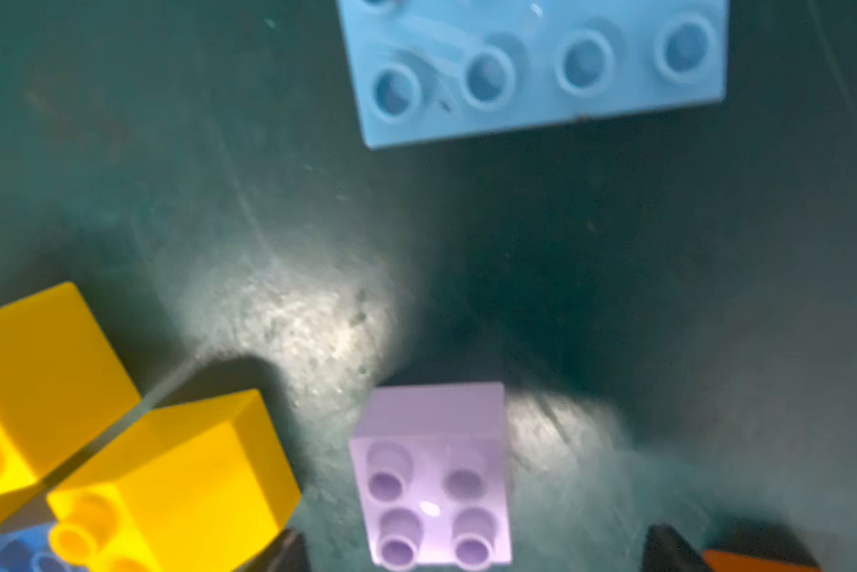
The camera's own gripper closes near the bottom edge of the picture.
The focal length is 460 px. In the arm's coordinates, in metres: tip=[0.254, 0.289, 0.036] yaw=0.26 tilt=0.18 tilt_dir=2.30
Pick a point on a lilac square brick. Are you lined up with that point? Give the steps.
Lilac square brick: pixel (429, 435)
Where the gripper would land: (462, 561)
Error right in the picture ≈ -0.006 m
Error up in the picture ≈ 0.028 m
Picture right, in the arm's axes = (cos(yaw), sin(yaw)) = (cos(0.26), sin(0.26)) = (0.966, 0.257)
Picture up, in the arm's axes = (-sin(yaw), cos(yaw)) = (-0.257, 0.966)
Move = error right × picture right + error up × picture up = -0.006 × (0.966, 0.257) + 0.028 × (-0.257, 0.966) = (-0.013, 0.026) m
Target = tip + move = (0.254, 0.289) + (-0.013, 0.026) = (0.241, 0.315) m
Length of the move = √((-0.013)² + 0.026²) = 0.029 m
Lined up (within 0.02 m)? 0.029 ≥ 0.02, so no
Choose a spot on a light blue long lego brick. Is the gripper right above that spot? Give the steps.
Light blue long lego brick: pixel (534, 10)
Where the gripper would land: (462, 561)
Error right in the picture ≈ 0.010 m
Error up in the picture ≈ 0.097 m
Picture right, in the arm's axes = (cos(yaw), sin(yaw)) = (cos(0.26), sin(0.26)) = (0.966, 0.257)
Picture up, in the arm's axes = (-sin(yaw), cos(yaw)) = (-0.257, 0.966)
Move = error right × picture right + error up × picture up = 0.010 × (0.966, 0.257) + 0.097 × (-0.257, 0.966) = (-0.015, 0.096) m
Target = tip + move = (0.254, 0.289) + (-0.015, 0.096) = (0.239, 0.385) m
Length of the move = √((-0.015)² + 0.096²) = 0.097 m
Lined up (within 0.02 m)? 0.097 ≥ 0.02, so no
